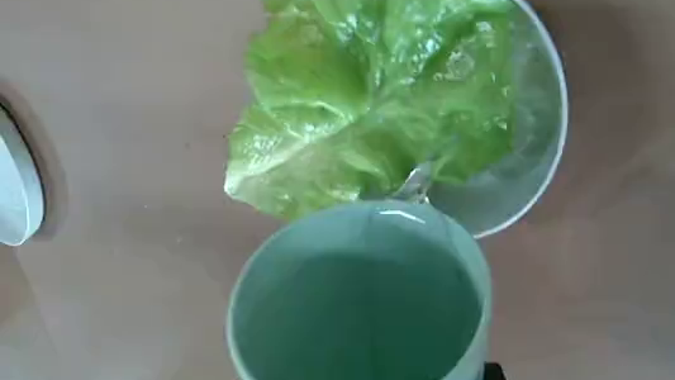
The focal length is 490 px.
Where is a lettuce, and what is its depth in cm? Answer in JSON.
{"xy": [374, 52], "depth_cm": 20.5}
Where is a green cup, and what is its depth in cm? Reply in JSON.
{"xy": [361, 337], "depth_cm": 17.2}
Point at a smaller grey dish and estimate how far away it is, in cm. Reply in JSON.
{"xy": [538, 136], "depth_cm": 19.4}
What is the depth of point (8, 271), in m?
0.62
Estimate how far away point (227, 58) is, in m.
0.31
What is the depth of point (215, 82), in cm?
32.6
